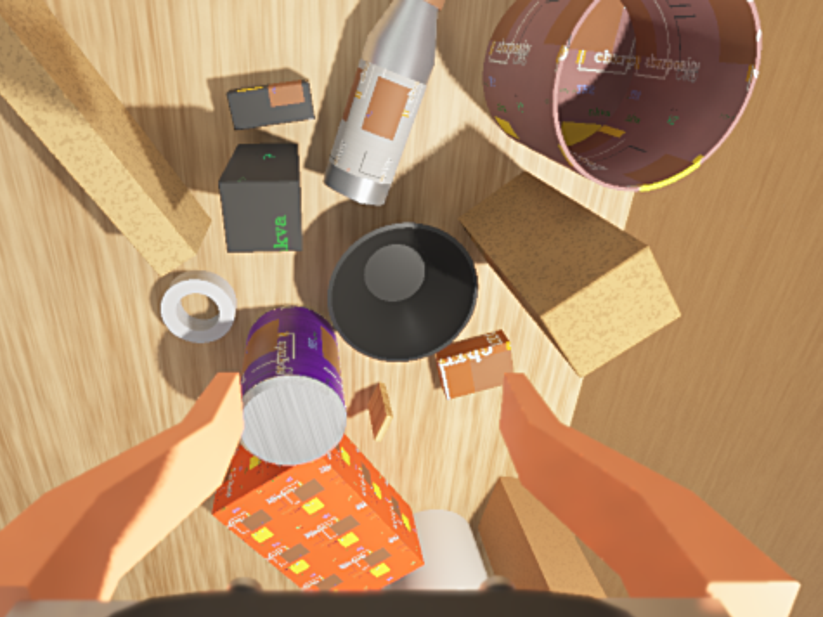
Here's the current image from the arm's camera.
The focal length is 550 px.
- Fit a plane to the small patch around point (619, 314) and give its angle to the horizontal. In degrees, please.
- Roughly 0 degrees.
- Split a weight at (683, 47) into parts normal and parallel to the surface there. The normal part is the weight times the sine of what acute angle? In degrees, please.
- Roughly 0 degrees.
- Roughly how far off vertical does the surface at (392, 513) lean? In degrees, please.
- Roughly 0 degrees.
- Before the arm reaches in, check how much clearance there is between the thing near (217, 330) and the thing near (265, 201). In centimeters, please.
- Roughly 6.2 centimetres.
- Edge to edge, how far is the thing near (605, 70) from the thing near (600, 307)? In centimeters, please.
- Roughly 1.6 centimetres.
